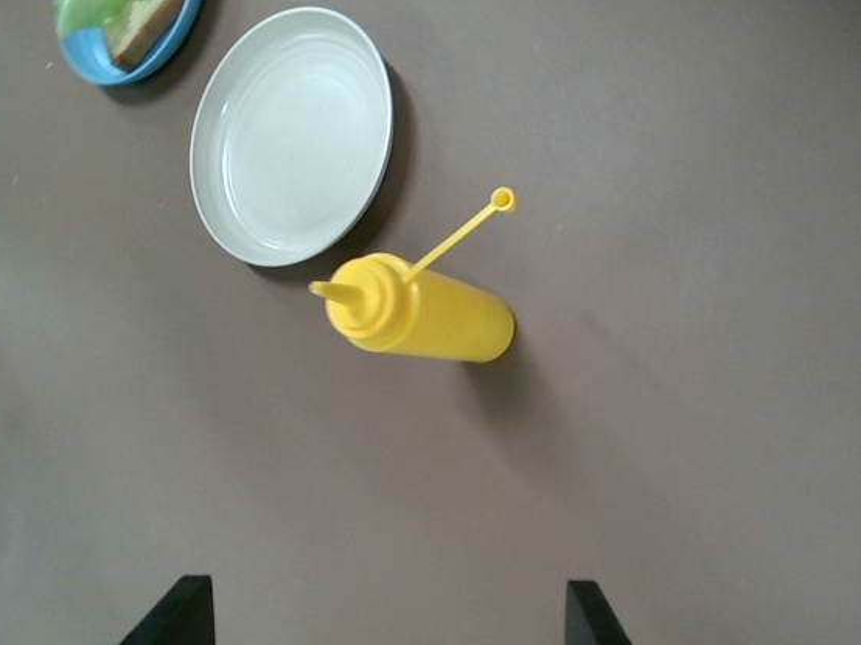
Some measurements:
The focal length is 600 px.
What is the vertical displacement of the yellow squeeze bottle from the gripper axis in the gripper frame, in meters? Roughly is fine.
Estimate: 0.08 meters up.
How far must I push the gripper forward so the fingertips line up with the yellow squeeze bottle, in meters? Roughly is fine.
The yellow squeeze bottle is 0.12 meters ahead.
